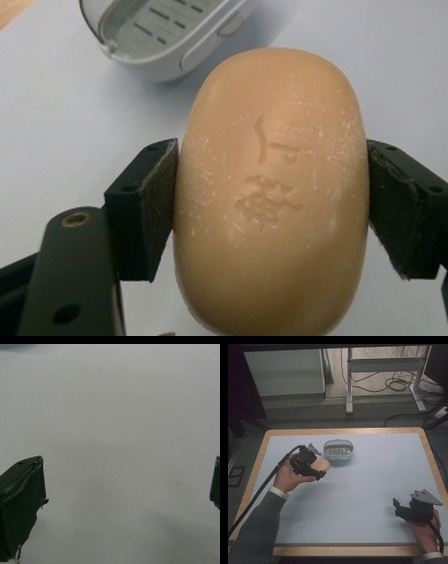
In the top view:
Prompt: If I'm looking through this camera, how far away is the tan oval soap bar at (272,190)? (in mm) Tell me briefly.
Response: Somewhere near 73 mm.

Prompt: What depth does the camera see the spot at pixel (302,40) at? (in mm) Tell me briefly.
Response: It's about 232 mm away.

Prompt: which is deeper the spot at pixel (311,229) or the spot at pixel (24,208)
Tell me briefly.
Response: The spot at pixel (24,208), it's more distant.

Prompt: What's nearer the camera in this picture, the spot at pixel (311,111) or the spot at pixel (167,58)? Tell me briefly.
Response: the spot at pixel (311,111)

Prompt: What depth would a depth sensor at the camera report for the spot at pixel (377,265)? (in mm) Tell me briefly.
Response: Depth: 182 mm.

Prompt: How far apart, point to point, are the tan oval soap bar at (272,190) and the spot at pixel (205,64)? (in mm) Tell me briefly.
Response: Roughly 191 mm in a straight line.

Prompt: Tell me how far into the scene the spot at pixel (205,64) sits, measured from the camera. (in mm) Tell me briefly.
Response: The spot at pixel (205,64) sits about 241 mm away.

